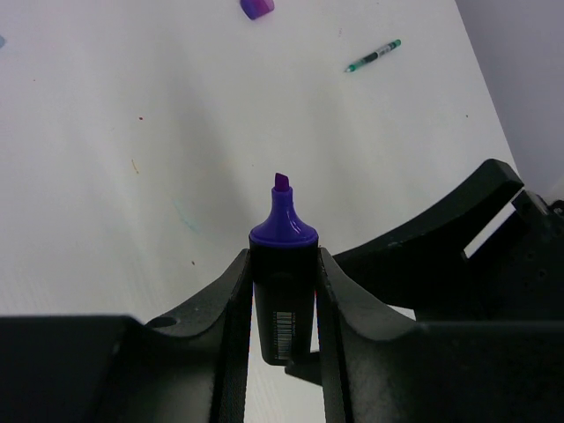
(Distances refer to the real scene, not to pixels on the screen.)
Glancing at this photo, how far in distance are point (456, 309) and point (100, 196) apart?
0.884 ft

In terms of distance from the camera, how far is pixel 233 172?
13.35 inches

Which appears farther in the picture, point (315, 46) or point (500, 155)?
point (500, 155)

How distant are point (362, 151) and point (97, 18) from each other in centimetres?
30.3

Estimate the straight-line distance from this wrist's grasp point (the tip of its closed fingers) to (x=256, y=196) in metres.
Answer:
0.202

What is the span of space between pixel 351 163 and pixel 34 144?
0.308 metres

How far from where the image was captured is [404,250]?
0.178 m

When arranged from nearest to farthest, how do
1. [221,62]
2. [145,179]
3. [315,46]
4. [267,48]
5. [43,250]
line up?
1. [43,250]
2. [145,179]
3. [221,62]
4. [267,48]
5. [315,46]

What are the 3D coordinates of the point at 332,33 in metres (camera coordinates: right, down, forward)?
(0.058, -0.228, 0.435)

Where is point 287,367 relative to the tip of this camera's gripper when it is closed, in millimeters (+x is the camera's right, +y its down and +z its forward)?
(2, 55, 13)

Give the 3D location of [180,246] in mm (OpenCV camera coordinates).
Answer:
(-94, 29, 303)

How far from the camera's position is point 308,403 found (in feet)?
1.091

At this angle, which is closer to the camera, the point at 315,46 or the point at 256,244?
the point at 256,244

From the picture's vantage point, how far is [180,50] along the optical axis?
0.336 meters

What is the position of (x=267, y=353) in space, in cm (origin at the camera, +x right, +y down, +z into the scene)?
(-0.9, 6.6, 16.2)

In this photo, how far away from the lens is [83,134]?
0.283 metres

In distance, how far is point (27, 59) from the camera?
274 millimetres

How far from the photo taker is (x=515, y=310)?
0.146m

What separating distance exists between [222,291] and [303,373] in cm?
8.4

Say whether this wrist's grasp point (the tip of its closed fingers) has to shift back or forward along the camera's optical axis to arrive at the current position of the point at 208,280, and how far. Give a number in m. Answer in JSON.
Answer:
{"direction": "forward", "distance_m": 0.160}

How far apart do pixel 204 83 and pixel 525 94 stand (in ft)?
1.880

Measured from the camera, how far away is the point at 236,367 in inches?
3.37

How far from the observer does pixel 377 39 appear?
47.3 centimetres

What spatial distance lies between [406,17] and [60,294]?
560 millimetres

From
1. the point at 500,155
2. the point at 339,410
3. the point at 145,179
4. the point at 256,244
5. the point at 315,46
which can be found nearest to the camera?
the point at 339,410

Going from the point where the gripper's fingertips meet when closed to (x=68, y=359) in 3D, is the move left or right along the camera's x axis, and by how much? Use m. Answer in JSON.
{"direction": "left", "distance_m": 0.019}

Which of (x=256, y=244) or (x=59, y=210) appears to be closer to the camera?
(x=256, y=244)
